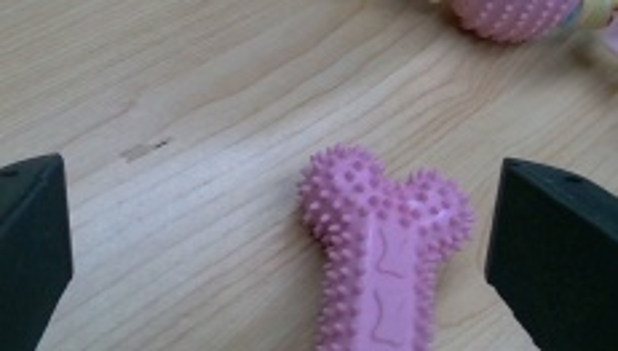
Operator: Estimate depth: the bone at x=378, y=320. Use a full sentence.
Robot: The bone at x=378, y=320 has a depth from the camera of 16.6 cm.
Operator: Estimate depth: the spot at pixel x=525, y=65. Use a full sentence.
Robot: The spot at pixel x=525, y=65 has a depth from the camera of 28.9 cm.
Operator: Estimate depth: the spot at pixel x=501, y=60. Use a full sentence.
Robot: The spot at pixel x=501, y=60 has a depth from the camera of 28.6 cm.
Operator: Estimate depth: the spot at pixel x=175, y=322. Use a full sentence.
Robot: The spot at pixel x=175, y=322 has a depth from the camera of 17.7 cm.
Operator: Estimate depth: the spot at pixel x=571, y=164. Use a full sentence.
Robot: The spot at pixel x=571, y=164 has a depth from the camera of 26.2 cm.
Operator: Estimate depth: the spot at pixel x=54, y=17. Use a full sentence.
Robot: The spot at pixel x=54, y=17 has a depth from the camera of 22.4 cm.
